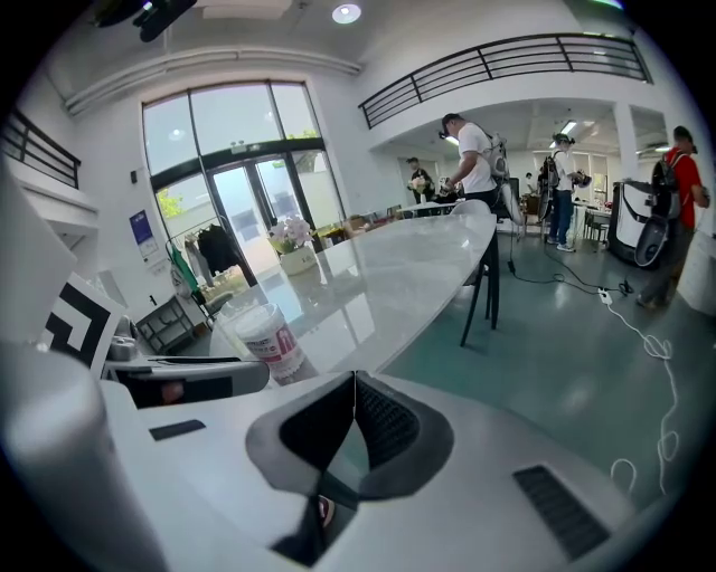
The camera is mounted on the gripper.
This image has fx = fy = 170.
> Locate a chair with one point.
x=492, y=280
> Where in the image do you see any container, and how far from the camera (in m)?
x=270, y=339, 0.158 metres
